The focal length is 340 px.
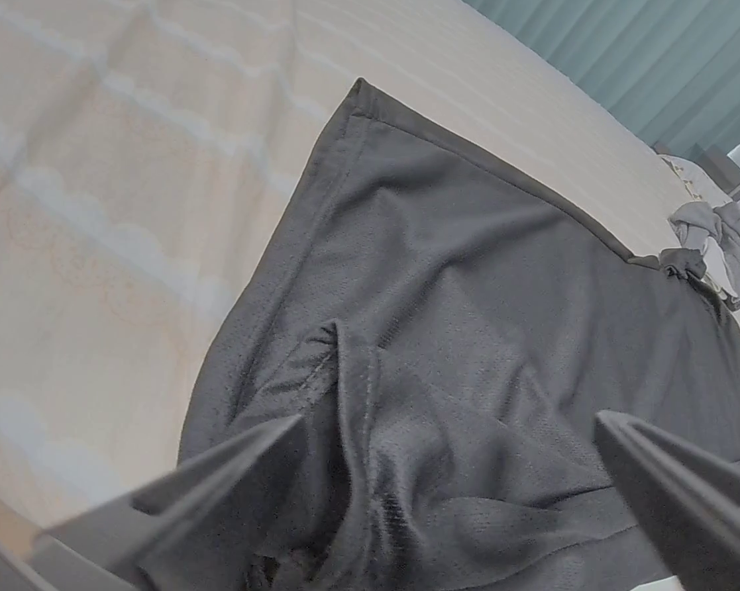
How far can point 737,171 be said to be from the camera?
3.264 ft

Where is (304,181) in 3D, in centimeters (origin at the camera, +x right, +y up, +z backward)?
(-3.5, 5.8, -17.4)

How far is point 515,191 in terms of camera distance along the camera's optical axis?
0.260m

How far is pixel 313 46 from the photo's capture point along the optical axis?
259mm

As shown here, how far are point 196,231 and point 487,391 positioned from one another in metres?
0.144

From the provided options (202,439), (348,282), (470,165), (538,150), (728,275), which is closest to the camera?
(202,439)

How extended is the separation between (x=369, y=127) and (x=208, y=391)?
0.621ft

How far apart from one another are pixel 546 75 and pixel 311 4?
695 millimetres

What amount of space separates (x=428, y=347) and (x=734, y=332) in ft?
1.688

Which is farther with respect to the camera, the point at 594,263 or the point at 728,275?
the point at 728,275

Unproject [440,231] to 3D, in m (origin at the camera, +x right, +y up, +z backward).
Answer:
(0.039, 0.036, -0.190)

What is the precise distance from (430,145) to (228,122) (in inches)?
5.60

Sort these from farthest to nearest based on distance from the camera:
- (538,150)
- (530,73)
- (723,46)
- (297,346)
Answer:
(723,46)
(530,73)
(538,150)
(297,346)

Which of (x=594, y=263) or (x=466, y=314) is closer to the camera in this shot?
(x=466, y=314)

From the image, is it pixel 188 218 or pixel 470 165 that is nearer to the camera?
pixel 188 218

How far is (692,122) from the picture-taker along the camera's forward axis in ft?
3.582

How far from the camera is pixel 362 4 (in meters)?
0.381

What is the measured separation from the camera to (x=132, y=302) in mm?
119

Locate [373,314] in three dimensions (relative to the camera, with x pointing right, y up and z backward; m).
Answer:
(0.001, -0.008, -0.146)

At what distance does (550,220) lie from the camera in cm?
25.8

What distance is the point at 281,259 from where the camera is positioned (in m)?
0.146

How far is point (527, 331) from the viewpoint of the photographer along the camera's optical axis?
0.178 metres

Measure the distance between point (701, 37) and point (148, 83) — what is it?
6.393 feet
